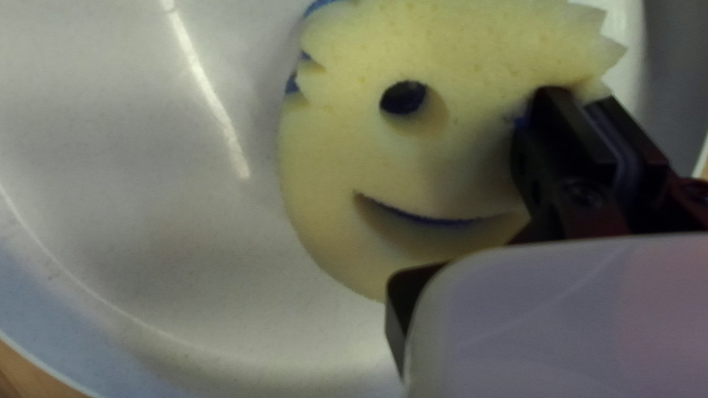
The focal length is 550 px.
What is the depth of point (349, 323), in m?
0.216
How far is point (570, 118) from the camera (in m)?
0.131
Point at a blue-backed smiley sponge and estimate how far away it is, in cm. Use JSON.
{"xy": [432, 44], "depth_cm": 14.2}
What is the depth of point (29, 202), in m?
0.188
